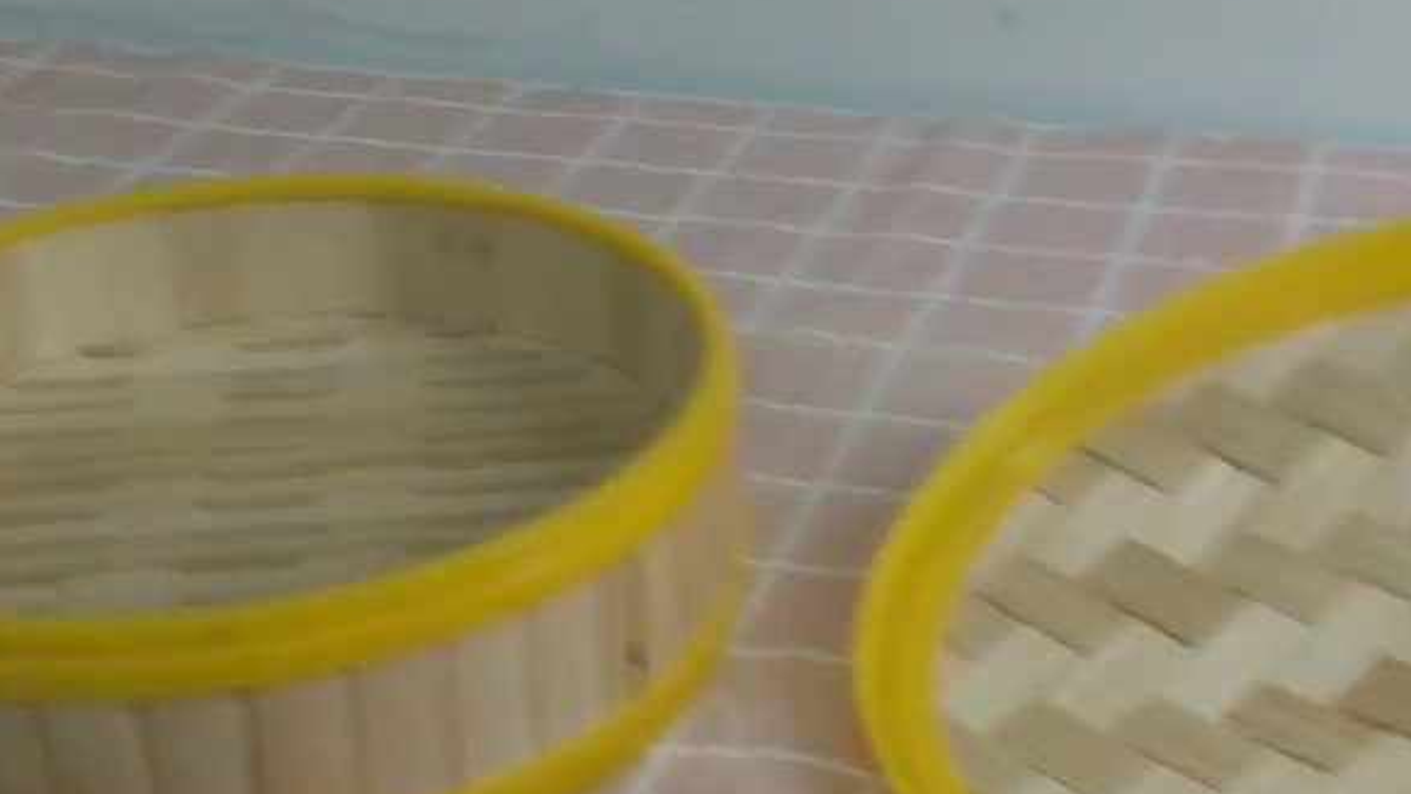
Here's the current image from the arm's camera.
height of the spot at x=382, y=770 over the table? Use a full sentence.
The spot at x=382, y=770 is 24 millimetres above the table.
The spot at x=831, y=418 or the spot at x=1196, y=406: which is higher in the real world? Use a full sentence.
The one that's higher is the spot at x=1196, y=406.
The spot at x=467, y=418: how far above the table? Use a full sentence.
The spot at x=467, y=418 is 25 millimetres above the table.
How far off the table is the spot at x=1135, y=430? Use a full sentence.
Measured up from the table, the spot at x=1135, y=430 is at 31 millimetres.
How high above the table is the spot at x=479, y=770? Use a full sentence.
The spot at x=479, y=770 is 17 millimetres above the table.
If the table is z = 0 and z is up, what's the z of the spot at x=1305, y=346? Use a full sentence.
Measured up from the table, the spot at x=1305, y=346 is at 48 millimetres.
